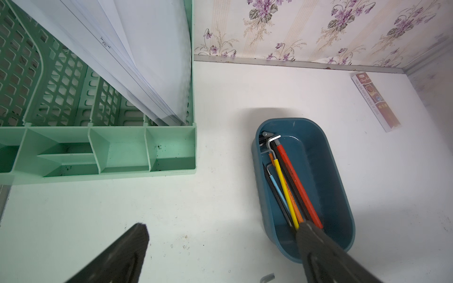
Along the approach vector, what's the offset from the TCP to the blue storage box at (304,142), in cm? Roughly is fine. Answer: 29 cm.
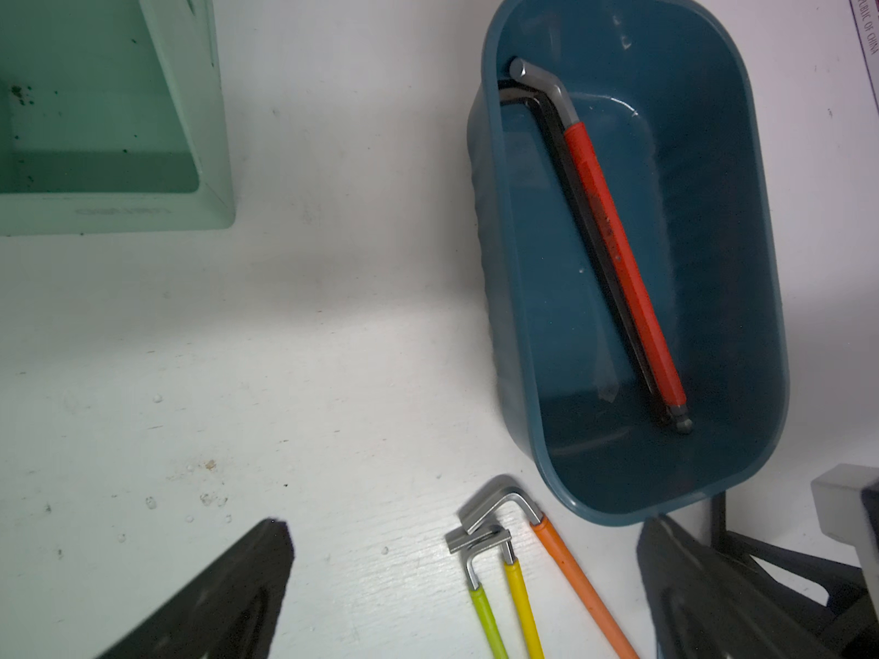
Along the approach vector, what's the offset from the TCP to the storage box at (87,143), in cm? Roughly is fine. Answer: 12 cm.
